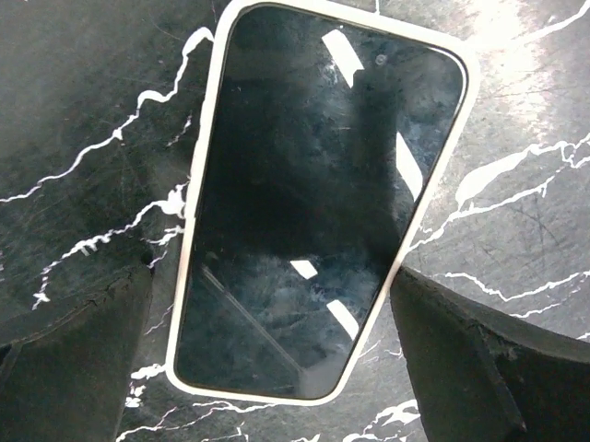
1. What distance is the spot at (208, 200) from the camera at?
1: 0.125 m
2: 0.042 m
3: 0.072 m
1
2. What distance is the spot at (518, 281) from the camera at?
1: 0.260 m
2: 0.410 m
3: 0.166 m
3
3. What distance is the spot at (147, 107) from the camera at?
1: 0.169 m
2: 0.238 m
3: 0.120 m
3
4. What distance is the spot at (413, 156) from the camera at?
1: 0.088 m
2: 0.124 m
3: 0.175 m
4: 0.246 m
2
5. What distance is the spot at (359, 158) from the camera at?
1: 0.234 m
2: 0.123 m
2
